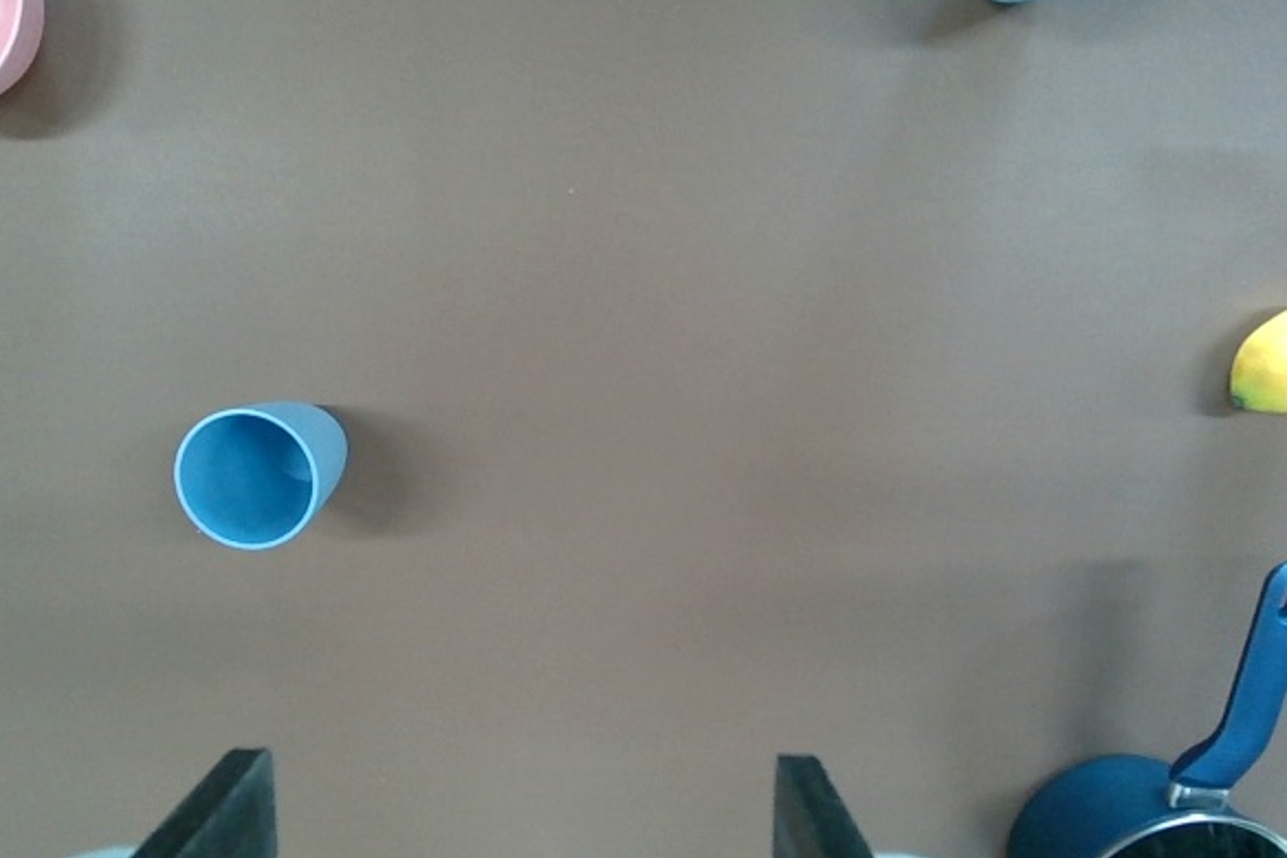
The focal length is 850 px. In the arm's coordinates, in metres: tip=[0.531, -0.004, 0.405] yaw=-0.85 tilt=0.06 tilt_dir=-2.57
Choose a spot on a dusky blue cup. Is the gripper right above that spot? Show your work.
Dusky blue cup: at (258, 467)
Going straight down, the gripper lands at: (571, 449)
Offset right in the image ≈ -0.197 m
Offset up in the image ≈ -0.004 m
Image right, in the arm's axes = (cos(yaw), sin(yaw)) = (cos(-0.85), sin(-0.85)) = (0.660, -0.751)
Image up, in the arm's axes = (-sin(yaw), cos(yaw)) = (0.751, 0.660)
Move = offset right × image right + offset up × image up = -0.197 × (0.660, -0.751) + (-0.004) × (0.751, 0.660) = (-0.133, 0.145) m
New position = tip + move = (0.531, -0.004) + (-0.133, 0.145) = (0.398, 0.141) m
Distance to move = √((-0.133)² + 0.145²) = 0.197 m
Lined up (within 0.02 m)? 0.197 ≥ 0.02, so no
